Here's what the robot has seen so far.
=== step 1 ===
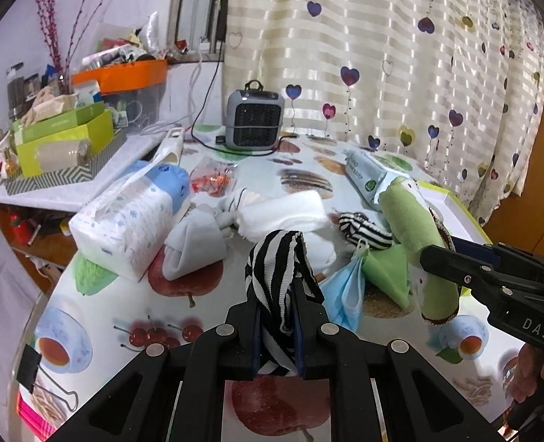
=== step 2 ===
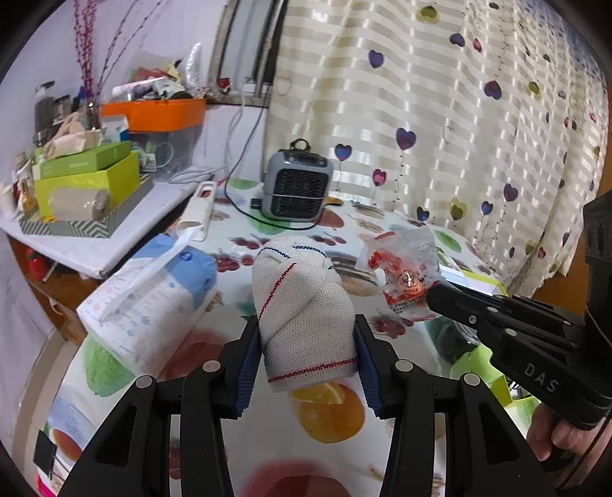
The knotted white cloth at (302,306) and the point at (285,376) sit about 1.2 inches from each other.
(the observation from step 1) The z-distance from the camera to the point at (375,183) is 14.0 inches.
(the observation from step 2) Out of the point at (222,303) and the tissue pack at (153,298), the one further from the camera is the point at (222,303).
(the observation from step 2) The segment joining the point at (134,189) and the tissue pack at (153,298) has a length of 15.4 inches.
